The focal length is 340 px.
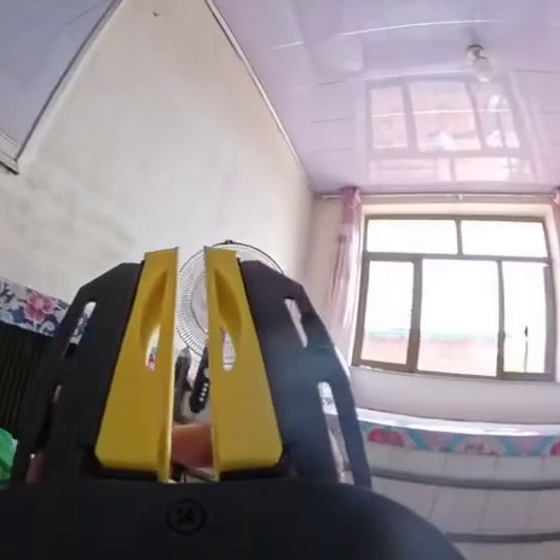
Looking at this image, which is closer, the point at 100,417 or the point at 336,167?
the point at 100,417

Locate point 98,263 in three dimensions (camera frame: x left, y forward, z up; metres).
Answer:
(0.800, 1.360, 0.072)

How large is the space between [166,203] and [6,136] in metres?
0.959

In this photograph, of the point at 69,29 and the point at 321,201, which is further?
the point at 321,201

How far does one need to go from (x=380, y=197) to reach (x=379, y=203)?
0.273 feet

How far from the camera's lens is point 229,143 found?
2374 millimetres

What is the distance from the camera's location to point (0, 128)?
0.866m

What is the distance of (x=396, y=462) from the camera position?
141.6 cm

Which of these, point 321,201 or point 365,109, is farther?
point 321,201

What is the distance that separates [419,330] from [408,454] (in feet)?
8.001

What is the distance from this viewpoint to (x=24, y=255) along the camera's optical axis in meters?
1.020

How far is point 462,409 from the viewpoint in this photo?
318.5cm

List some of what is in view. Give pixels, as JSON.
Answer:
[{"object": "window", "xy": [454, 299]}]

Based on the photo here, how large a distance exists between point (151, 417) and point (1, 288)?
3.796ft

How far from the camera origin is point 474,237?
12.440 feet

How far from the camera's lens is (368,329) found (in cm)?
382.8

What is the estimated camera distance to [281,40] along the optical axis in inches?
90.90

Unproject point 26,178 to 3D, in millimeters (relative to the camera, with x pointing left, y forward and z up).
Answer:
(940, 998, 387)
